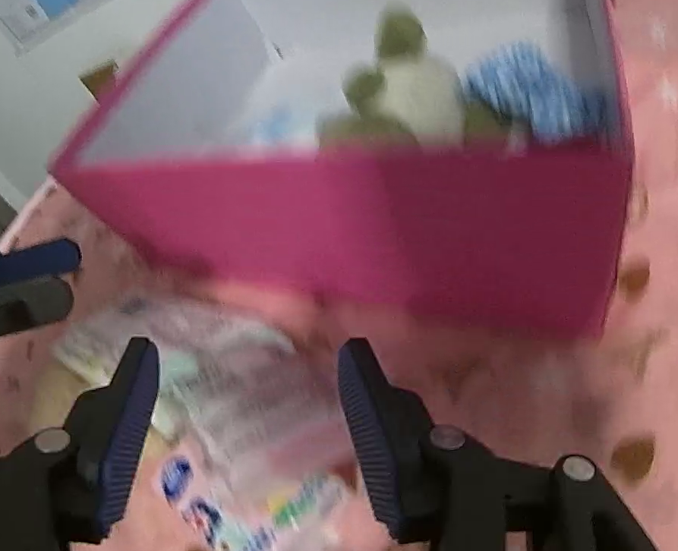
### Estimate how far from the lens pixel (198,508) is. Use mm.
164 mm

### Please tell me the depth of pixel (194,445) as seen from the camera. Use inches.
7.2 in

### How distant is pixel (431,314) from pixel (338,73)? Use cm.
22.7 cm

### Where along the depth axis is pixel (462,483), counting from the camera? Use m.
0.071 m

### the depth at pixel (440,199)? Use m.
0.134 m

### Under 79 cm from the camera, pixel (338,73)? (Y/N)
Y

